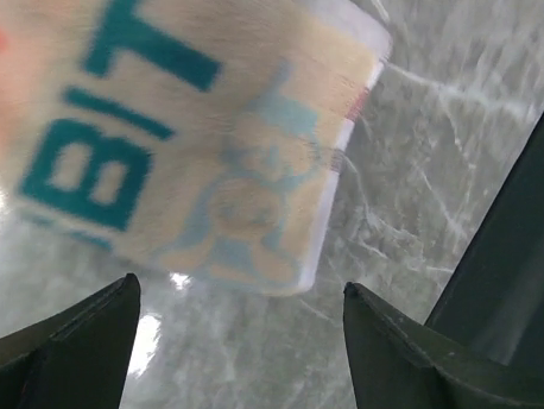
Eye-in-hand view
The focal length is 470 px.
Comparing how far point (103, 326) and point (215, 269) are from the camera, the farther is point (215, 269).
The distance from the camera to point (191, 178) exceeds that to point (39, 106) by 0.035 meters.
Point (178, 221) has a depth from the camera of 0.202 meters.
